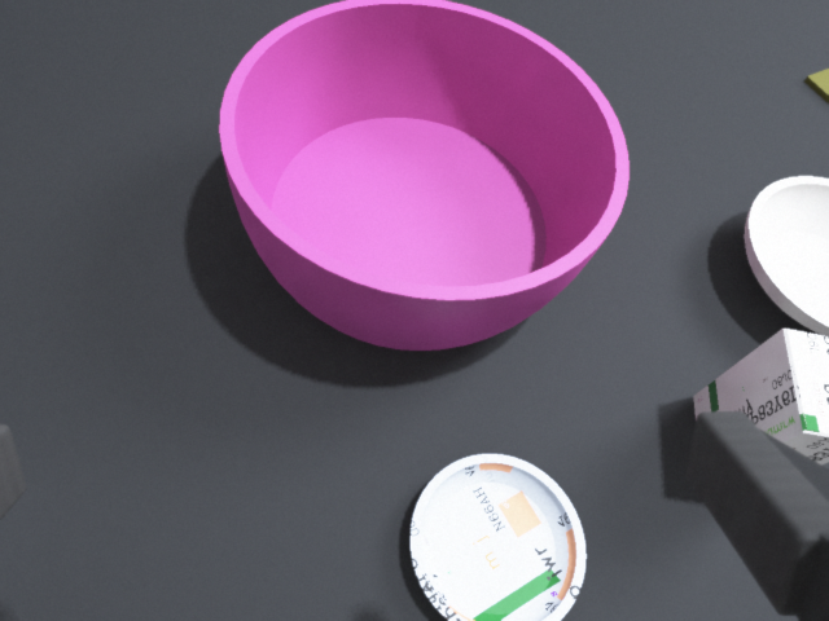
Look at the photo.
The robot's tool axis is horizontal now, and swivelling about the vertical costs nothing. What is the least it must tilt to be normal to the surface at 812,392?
90 deg
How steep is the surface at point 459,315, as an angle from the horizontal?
88 deg
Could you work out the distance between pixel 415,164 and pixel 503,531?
5.9 inches
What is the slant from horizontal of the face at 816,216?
41 deg
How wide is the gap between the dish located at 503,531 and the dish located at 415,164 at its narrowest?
1.4 inches
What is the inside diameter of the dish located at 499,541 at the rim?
1.9 inches
